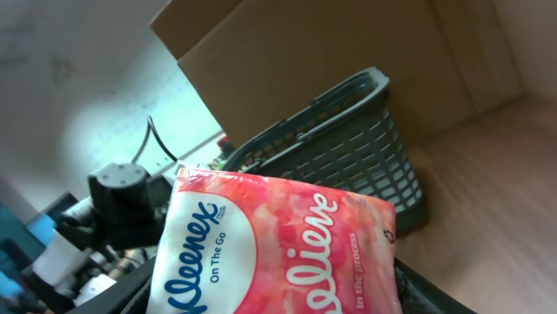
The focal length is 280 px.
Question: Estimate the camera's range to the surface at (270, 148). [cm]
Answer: 77.8 centimeters

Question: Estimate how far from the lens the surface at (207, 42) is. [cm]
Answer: 87.7 centimeters

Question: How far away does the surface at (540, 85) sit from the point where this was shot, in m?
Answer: 0.641 meters

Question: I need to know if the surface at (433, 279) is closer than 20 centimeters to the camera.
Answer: No

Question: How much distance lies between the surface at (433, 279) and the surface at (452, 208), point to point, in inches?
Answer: 6.4 inches

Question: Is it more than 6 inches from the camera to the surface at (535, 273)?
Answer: Yes

